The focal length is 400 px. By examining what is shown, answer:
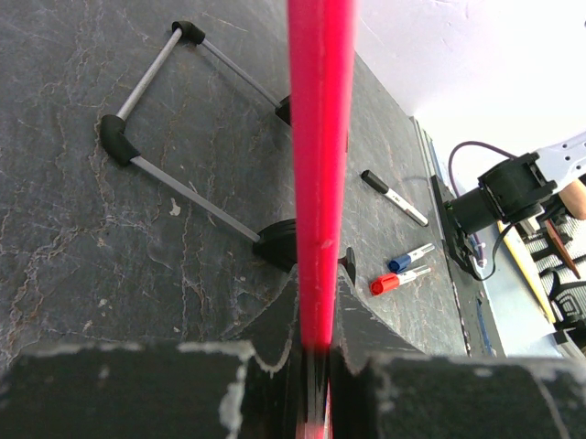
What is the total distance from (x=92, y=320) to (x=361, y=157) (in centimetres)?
36.5

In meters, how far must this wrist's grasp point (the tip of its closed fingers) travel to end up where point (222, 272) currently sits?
0.081

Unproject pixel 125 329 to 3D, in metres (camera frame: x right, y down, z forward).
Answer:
(-0.066, 0.044, 0.162)

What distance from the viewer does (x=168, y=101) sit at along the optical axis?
0.249 meters

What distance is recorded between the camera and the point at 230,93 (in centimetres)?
30.9

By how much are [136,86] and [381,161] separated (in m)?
0.352

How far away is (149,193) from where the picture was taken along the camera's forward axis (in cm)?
20.4

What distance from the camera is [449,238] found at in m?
0.564

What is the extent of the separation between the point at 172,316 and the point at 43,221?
0.208 feet

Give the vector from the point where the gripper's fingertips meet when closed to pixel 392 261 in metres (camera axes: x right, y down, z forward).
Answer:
(0.086, 0.021, 0.224)

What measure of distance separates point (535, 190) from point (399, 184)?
0.191 metres

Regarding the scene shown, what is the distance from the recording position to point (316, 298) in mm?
70

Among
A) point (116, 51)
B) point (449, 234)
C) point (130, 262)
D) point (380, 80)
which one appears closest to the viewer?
point (130, 262)

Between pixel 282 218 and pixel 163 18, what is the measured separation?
0.544ft

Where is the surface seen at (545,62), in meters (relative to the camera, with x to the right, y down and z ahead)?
(0.487, -0.303, 0.725)

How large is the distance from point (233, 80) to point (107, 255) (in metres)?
0.202

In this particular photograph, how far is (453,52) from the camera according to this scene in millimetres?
737

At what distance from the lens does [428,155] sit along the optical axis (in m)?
0.765

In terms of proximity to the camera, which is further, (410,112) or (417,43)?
(410,112)

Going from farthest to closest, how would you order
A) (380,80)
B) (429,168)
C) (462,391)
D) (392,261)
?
(380,80) → (429,168) → (392,261) → (462,391)

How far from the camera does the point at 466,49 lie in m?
0.731

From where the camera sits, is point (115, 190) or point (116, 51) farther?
point (116, 51)

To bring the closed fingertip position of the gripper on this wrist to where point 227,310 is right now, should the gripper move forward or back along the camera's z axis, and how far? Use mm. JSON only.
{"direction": "forward", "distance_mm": 55}

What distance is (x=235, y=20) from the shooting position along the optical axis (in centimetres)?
38.1

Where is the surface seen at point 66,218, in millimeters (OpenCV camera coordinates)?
(-91, 0, 167)

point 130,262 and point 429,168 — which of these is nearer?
point 130,262

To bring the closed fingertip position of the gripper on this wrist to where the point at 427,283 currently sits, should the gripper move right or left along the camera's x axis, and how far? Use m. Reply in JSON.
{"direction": "right", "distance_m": 0.139}
